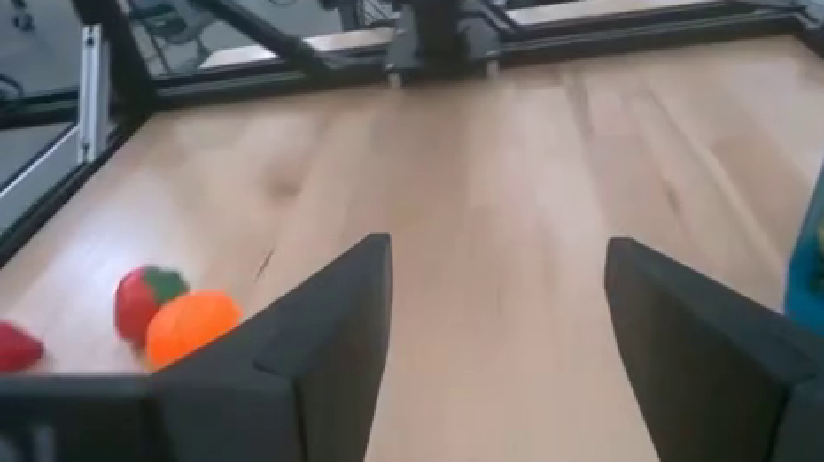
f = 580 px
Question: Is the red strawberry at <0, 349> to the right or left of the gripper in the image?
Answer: Left.

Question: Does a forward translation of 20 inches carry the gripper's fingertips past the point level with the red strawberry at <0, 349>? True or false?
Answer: True.

